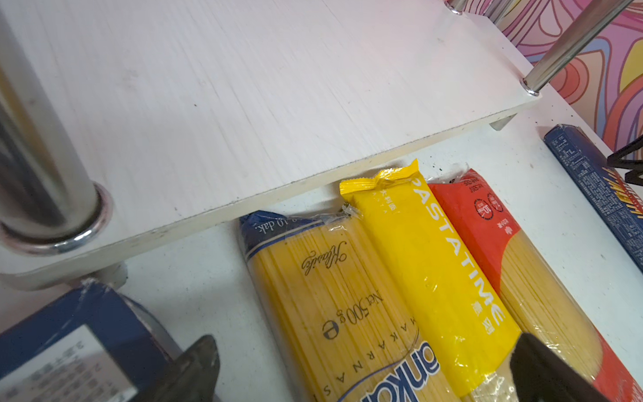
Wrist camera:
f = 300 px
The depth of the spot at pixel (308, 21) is 25.6 centimetres.
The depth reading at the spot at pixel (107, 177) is 14.0 centimetres.
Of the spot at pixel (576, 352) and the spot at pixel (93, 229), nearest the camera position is the spot at pixel (93, 229).
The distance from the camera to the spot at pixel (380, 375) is 16.9 centimetres.
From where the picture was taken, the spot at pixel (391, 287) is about 20.5 centimetres away.
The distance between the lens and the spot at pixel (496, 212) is 27.1 centimetres.
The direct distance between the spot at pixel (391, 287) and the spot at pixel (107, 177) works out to 16.8 centimetres.
